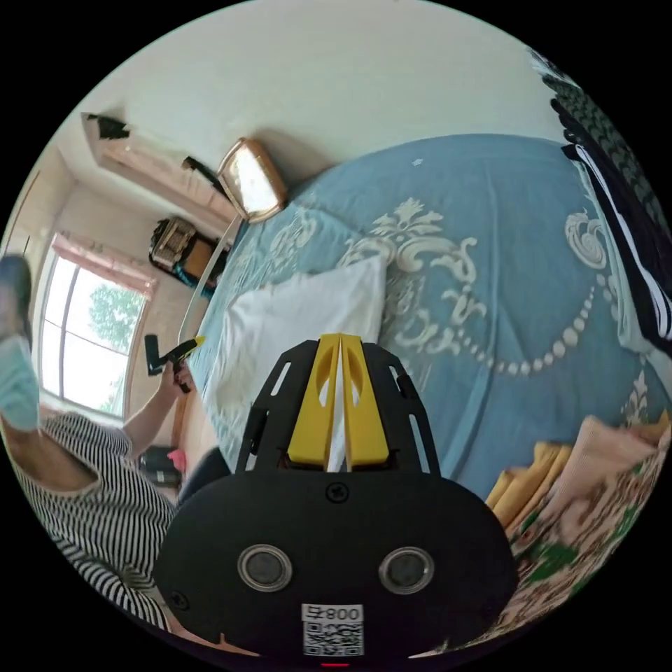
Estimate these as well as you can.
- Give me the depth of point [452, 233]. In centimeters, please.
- Roughly 31.8 centimeters.
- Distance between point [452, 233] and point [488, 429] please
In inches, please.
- About 14.0 inches.
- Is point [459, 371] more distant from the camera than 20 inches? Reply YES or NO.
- NO
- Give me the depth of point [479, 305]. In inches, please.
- Roughly 10.4 inches from the viewpoint.
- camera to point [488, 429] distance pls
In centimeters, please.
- I'd say 20.8 centimeters.
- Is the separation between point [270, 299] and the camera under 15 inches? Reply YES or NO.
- NO
